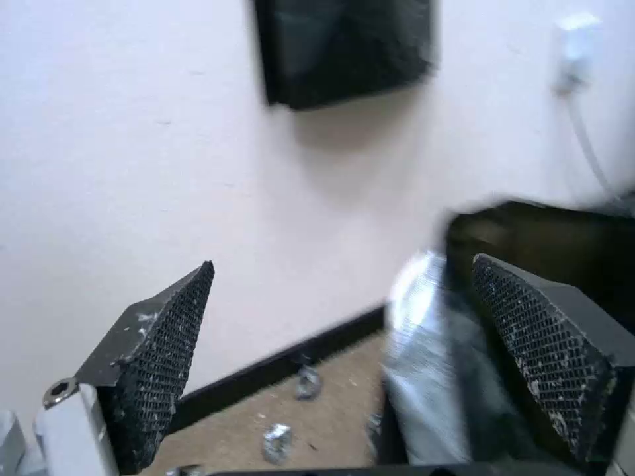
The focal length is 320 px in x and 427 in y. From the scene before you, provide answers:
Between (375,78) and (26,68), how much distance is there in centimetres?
47.0

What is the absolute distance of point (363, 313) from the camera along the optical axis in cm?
69.7

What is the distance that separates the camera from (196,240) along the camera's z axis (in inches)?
21.43

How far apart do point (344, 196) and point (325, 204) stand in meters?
0.038

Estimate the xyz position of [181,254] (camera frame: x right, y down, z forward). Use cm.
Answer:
(-23.0, 1.8, 54.2)

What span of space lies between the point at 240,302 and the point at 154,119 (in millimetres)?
274

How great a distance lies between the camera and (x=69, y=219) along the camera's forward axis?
476 mm

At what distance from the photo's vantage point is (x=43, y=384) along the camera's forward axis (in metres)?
0.527

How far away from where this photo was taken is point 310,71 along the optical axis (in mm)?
467

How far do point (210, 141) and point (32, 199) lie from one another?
0.831 feet

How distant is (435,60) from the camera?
0.575 m

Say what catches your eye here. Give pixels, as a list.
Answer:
- bag (450, 370)

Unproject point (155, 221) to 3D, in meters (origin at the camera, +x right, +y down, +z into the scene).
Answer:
(-0.261, -0.022, 0.515)

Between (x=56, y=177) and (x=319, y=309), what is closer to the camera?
(x=56, y=177)

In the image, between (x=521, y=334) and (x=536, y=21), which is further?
(x=536, y=21)

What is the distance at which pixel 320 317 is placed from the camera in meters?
0.669

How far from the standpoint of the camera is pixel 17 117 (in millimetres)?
425

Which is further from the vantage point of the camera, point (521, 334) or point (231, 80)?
point (231, 80)
